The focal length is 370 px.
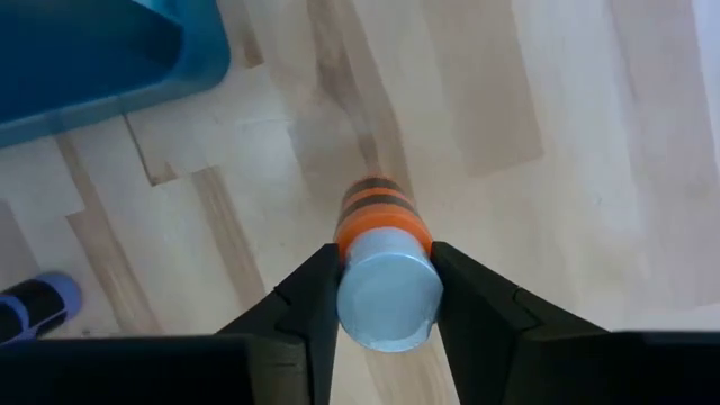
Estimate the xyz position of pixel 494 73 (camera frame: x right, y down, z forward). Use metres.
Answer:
(0.073, -0.068, 0.195)

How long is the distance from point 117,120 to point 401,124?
0.161 m

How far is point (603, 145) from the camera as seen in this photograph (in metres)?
0.200

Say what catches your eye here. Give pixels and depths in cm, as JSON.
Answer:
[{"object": "orange bottle", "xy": [381, 208], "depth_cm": 11.5}]

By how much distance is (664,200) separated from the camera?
204 mm

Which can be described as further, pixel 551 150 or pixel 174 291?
pixel 174 291

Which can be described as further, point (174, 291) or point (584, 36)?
point (174, 291)

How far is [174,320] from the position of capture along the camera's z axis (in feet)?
0.747

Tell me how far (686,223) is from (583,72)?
10.6 centimetres

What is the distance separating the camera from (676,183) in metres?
0.202

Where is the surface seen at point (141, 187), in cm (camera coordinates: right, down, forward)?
(-12.7, -0.8, 21.3)

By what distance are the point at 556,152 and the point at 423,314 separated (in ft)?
0.510

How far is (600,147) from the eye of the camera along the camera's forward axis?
7.87 inches

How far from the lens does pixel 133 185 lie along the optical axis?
213mm

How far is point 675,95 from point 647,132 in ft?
0.075

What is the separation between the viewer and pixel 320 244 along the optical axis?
0.216m

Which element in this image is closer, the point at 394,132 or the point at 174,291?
the point at 394,132

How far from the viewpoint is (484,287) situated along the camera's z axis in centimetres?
7.6
